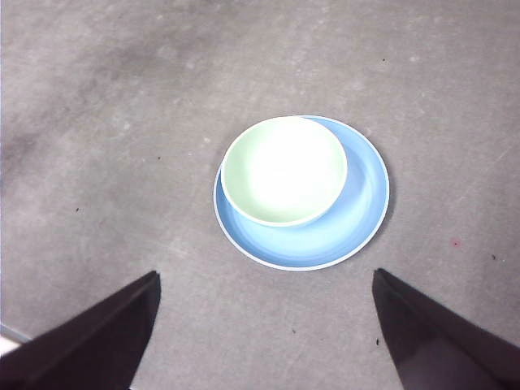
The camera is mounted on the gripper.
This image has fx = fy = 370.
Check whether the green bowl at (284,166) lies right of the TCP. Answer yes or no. Yes
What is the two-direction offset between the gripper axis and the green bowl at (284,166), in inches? Aligning the claw with the green bowl at (284,166) in the tool frame takes 0.9 in right and 2.5 in down.
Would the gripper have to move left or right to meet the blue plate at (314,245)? The lateral correction needed for the blue plate at (314,245) is to the right.
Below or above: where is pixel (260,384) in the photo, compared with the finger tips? Pixel (260,384) appears below the finger tips in the photo.
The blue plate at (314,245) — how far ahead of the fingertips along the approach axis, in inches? The blue plate at (314,245) lies ahead of the gripper tips, along the gripper axis, by 10.0 in.
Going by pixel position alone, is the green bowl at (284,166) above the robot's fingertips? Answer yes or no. Yes.
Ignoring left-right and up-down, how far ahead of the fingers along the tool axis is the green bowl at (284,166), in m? Along where the gripper points, the separation between its tips and the green bowl at (284,166) is 0.338 m.
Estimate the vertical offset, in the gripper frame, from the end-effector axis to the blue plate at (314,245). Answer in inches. For the arm to point straight at the blue plate at (314,245), its up/down shift in the gripper frame is 5.1 in down.
